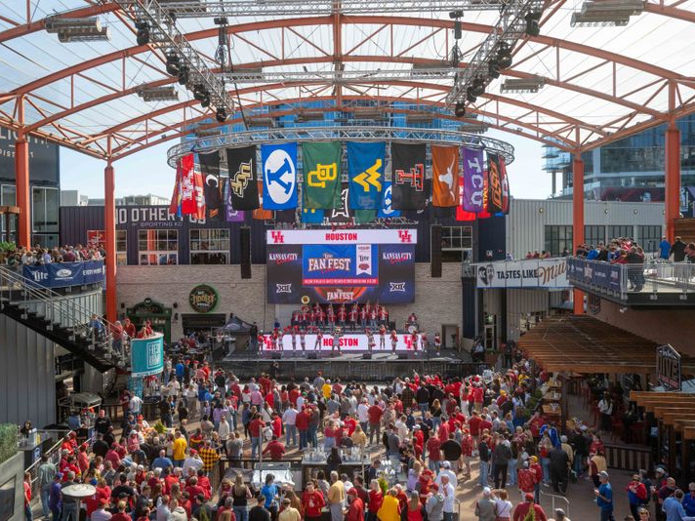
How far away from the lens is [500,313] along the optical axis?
3605 cm

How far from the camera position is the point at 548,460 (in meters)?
14.3

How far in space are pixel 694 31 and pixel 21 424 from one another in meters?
22.6

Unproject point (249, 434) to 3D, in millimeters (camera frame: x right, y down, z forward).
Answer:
(-2600, 4615, 17957)

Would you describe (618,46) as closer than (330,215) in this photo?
Yes

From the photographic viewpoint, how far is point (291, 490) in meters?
10.7

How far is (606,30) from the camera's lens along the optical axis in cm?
2043

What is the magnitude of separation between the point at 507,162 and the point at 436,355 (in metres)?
9.36

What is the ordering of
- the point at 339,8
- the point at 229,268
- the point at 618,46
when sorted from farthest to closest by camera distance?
1. the point at 229,268
2. the point at 618,46
3. the point at 339,8

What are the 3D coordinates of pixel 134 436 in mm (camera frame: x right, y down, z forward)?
(-4621, 3817, 14625)

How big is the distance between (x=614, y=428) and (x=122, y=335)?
14580 millimetres

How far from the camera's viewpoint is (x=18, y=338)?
20170 mm

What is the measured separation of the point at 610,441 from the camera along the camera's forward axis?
1783 cm

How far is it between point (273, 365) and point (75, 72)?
13323 millimetres

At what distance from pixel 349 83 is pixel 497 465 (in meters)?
16.0

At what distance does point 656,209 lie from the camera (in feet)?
132

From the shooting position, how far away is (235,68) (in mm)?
24206

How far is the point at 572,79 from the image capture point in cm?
2404

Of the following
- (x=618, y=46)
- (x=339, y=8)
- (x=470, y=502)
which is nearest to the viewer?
(x=470, y=502)

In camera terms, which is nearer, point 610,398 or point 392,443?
point 392,443

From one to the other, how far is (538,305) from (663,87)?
612 inches

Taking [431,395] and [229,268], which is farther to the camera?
[229,268]

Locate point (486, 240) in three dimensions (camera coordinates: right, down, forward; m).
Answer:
(7.36, -1.06, 36.22)
